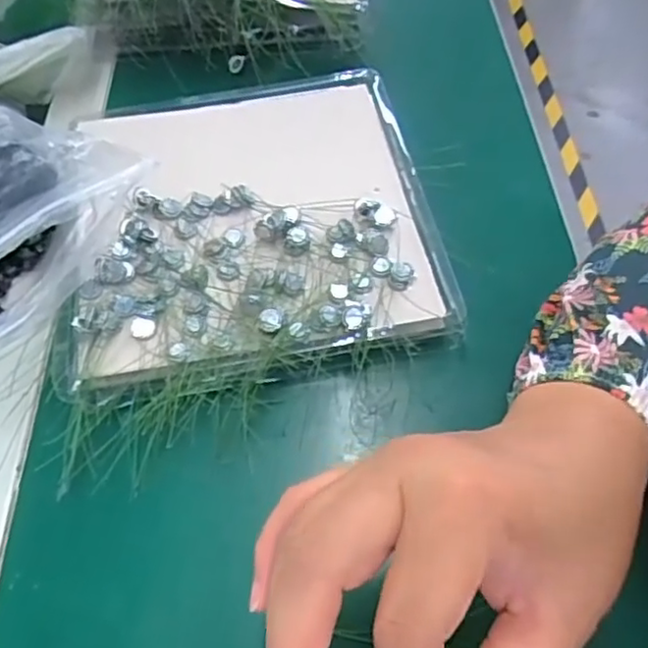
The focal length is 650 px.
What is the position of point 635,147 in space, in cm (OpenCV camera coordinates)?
(79.7, -45.1, 165.5)

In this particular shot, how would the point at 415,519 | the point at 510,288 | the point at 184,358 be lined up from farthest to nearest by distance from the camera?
the point at 510,288
the point at 184,358
the point at 415,519

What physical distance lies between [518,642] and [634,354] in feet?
0.384

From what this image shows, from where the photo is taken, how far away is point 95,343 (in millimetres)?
331

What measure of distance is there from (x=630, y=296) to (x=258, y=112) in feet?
0.844

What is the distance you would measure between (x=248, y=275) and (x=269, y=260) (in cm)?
1.4

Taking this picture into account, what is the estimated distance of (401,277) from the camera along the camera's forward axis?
1.146 ft

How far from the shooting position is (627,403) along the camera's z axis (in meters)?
0.229

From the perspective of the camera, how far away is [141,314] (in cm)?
33.8

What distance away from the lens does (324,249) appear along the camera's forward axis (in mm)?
363

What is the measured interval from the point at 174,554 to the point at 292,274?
0.151 m

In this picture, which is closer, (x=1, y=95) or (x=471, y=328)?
(x=471, y=328)

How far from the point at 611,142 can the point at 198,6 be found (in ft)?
4.758

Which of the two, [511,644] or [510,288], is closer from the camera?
[511,644]

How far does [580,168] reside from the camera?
5.071 feet

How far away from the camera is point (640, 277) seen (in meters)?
0.286

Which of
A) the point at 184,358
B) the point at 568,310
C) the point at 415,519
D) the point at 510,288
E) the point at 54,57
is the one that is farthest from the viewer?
the point at 54,57

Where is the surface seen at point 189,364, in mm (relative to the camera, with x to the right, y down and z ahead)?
(-68, 20, 325)

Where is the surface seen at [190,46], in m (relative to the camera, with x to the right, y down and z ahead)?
(-0.101, -0.212, 0.494)

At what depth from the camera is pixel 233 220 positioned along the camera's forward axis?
0.373 m

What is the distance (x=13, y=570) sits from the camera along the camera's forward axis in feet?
0.955

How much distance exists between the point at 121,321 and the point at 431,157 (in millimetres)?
219

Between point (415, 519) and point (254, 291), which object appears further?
point (254, 291)
